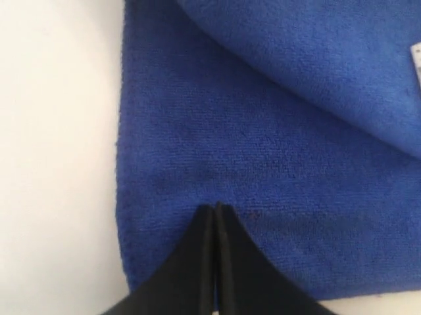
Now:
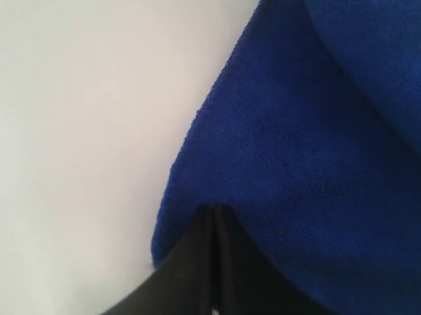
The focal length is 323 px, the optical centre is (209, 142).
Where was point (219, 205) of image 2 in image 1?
on the gripper
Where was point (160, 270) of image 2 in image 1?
on the gripper
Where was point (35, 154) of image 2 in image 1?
out of view
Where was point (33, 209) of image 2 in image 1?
out of view
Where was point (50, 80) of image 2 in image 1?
out of view
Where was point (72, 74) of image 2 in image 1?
out of view
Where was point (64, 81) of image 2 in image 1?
out of view
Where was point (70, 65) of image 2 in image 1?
out of view
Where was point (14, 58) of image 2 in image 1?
out of view
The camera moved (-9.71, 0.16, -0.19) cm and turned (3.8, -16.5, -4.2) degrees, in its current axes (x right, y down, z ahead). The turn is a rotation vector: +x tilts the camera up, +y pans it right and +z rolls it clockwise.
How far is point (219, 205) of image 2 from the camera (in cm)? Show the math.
Match in image 1: it moves with the camera, so can't triangulate
Estimated depth ≈ 11.6 cm
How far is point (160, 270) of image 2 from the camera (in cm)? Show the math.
Match in image 1: it moves with the camera, so can't triangulate
Estimated depth ≈ 7.6 cm
